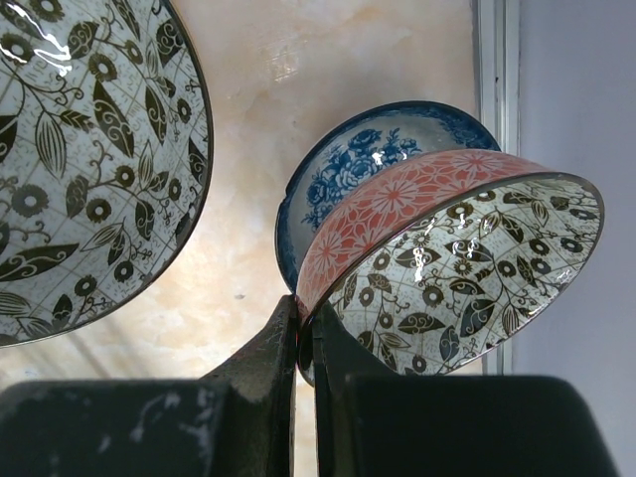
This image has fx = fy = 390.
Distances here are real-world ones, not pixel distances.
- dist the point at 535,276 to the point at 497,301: 0.018 m
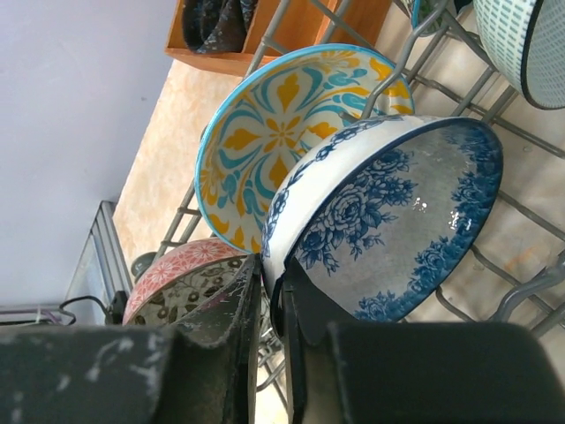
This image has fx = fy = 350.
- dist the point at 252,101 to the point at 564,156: 0.152 m
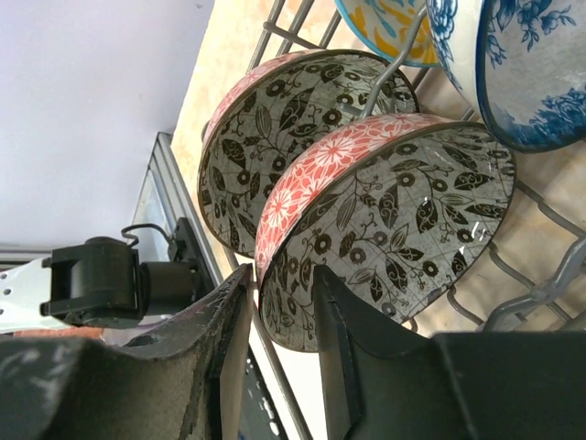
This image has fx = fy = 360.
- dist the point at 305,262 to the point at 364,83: 0.095 m
